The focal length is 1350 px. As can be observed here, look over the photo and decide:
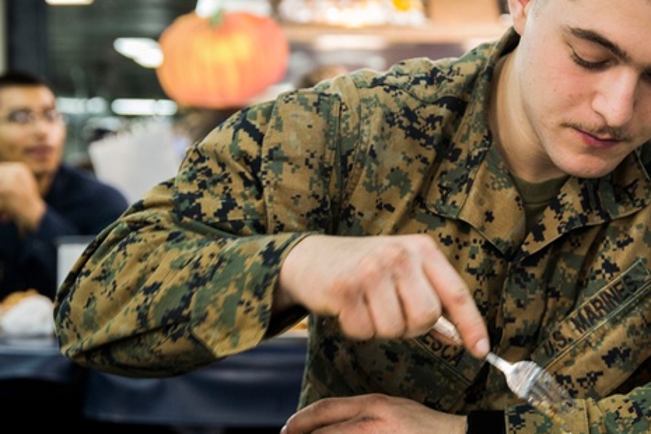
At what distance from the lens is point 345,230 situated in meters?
1.90

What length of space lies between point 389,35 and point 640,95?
5.90 meters

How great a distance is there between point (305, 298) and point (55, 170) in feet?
12.1

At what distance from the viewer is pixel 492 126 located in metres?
1.95

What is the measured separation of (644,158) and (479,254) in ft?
0.86

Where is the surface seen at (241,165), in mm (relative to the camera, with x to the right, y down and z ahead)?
(-110, -67, 1802)

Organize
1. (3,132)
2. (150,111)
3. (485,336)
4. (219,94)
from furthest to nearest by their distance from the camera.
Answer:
(150,111) → (219,94) → (3,132) → (485,336)

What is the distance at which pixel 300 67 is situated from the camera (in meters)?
7.58

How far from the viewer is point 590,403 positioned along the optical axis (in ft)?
5.20

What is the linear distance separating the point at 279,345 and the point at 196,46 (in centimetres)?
361

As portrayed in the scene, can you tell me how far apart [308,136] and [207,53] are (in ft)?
17.1

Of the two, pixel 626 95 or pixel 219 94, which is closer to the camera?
pixel 626 95

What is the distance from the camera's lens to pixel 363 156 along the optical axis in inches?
74.1

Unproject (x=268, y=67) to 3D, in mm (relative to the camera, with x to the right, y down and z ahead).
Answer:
(-294, -771, 7060)

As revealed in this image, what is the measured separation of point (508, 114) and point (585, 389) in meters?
0.41

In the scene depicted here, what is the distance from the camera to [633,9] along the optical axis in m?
1.59

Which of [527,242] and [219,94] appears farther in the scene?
[219,94]

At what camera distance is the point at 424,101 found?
1.92m

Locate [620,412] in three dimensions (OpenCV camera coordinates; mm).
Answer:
(348, 230, 1563)

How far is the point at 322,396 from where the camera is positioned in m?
1.93

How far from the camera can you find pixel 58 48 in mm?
9747

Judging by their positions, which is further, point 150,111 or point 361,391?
point 150,111

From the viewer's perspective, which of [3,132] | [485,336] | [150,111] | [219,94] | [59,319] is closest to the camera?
[485,336]
